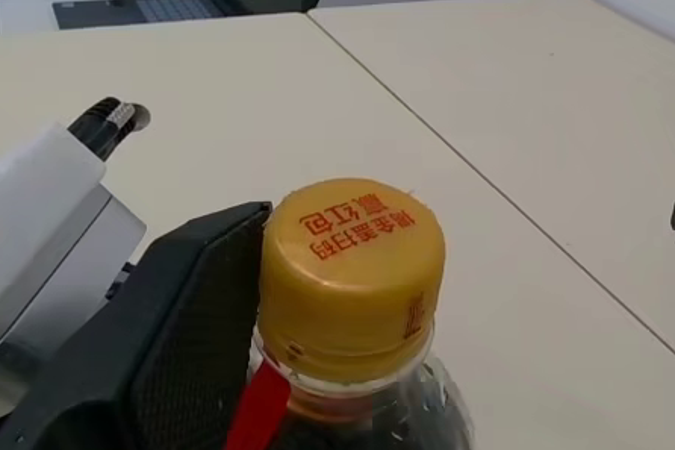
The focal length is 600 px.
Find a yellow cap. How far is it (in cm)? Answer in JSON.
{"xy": [351, 270], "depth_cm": 8.2}
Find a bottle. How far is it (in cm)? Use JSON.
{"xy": [368, 447], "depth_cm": 9.4}
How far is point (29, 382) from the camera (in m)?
0.091
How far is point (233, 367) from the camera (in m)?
0.076
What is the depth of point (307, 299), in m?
0.081
